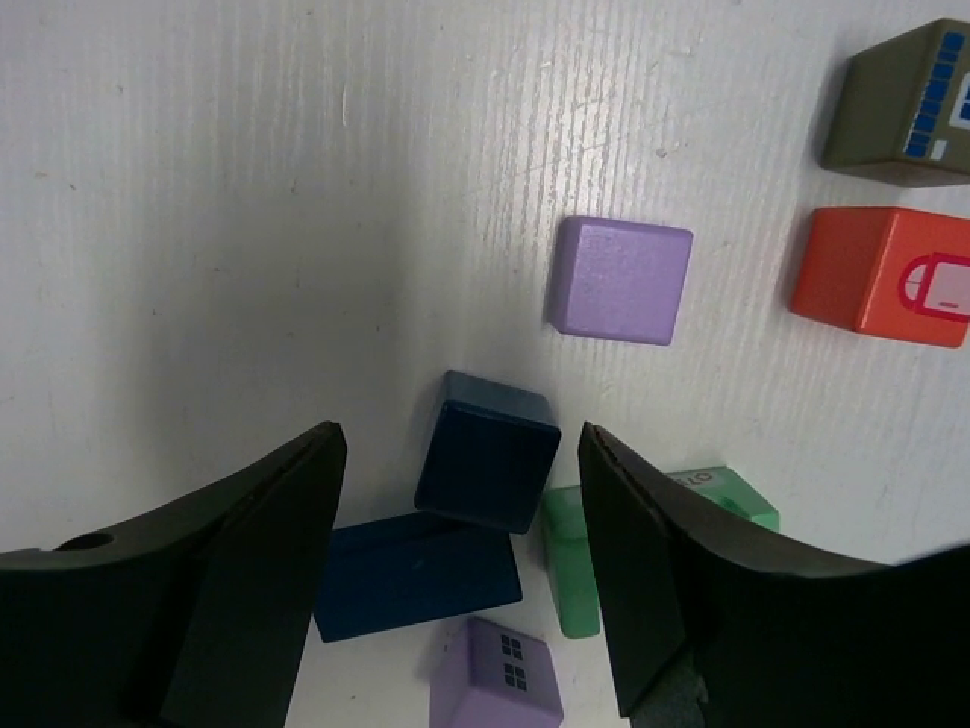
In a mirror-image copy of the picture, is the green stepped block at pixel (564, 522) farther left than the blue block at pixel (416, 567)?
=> Yes
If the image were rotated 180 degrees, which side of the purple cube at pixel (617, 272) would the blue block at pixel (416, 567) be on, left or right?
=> Right
